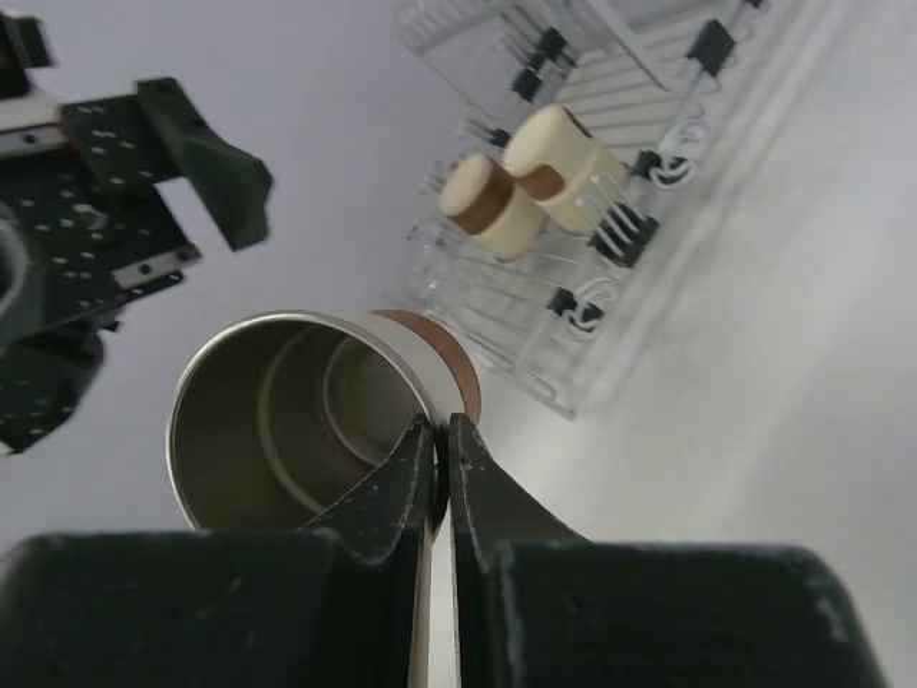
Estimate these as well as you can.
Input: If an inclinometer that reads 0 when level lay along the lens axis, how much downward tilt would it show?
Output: about 27 deg
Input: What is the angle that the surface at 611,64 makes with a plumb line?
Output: about 86 deg
